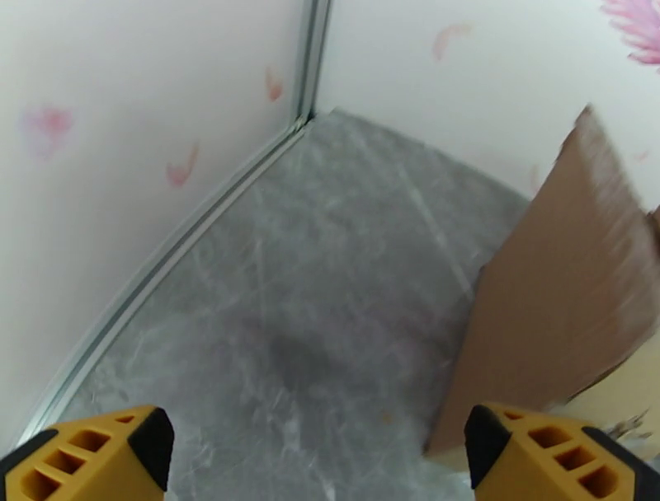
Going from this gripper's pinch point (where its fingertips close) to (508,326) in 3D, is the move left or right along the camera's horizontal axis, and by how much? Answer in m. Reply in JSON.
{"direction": "right", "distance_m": 0.130}

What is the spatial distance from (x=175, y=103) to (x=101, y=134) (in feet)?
0.299

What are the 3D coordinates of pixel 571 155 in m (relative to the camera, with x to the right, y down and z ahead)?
(0.192, -0.079, 0.204)

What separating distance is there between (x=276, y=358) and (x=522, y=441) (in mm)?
233

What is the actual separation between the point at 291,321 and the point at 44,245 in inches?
8.84

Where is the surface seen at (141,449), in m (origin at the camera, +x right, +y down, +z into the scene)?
(-0.047, 0.050, 0.071)

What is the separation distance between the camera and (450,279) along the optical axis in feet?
1.166

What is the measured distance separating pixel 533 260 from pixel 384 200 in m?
0.221

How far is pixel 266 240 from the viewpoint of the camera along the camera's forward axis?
1.149ft

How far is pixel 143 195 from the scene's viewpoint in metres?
0.305

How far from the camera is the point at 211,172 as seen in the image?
41.2 centimetres

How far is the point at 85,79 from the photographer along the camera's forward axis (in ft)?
0.590

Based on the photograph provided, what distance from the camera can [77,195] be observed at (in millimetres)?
224

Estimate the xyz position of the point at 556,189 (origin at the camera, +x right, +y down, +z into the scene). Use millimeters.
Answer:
(181, -52, 217)

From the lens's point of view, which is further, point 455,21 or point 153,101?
point 455,21

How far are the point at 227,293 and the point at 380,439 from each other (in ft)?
0.601

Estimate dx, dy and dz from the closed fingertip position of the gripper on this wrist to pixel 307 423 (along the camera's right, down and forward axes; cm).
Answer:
(-1.4, 7.9, 15.6)

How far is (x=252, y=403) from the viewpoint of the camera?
0.818ft

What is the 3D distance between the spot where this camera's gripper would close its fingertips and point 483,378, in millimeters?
171

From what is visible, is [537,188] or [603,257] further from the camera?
[537,188]

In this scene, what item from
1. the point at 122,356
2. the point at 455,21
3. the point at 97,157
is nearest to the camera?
the point at 97,157

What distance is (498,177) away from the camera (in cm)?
49.1

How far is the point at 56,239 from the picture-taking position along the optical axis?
0.215 m

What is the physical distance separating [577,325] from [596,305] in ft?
0.051

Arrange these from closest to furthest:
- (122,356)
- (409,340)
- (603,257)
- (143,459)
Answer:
1. (143,459)
2. (603,257)
3. (122,356)
4. (409,340)

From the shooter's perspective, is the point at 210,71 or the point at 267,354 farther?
the point at 210,71

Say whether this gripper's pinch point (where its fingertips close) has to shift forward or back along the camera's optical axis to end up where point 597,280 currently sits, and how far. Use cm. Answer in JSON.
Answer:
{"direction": "forward", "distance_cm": 3.3}
